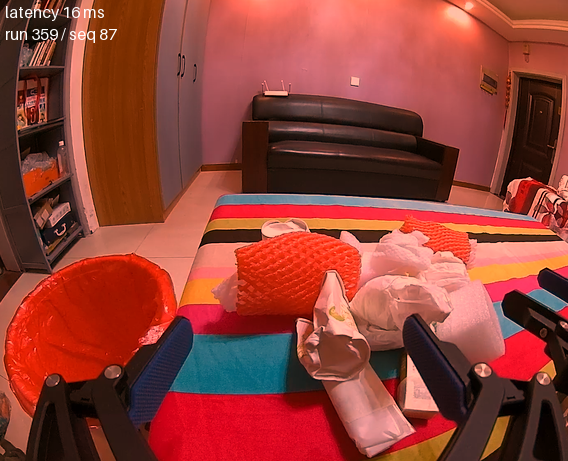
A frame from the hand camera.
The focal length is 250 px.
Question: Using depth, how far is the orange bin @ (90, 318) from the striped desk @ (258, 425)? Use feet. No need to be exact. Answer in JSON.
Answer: {"result_ft": 1}

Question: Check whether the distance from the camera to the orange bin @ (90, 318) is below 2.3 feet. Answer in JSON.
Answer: {"result": true}

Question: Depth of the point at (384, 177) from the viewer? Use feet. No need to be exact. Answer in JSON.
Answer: {"result_ft": 6}

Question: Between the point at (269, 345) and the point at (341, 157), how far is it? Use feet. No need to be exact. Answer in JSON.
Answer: {"result_ft": 6}

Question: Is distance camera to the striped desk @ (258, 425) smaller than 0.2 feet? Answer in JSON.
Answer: {"result": false}

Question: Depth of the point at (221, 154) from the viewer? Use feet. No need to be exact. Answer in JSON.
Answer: {"result_ft": 8}

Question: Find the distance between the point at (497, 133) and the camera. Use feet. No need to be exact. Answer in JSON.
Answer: {"result_ft": 8}

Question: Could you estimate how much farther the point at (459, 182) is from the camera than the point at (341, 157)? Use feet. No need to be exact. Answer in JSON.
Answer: {"result_ft": 3}

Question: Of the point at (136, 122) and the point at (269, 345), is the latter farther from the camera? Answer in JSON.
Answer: {"result": false}

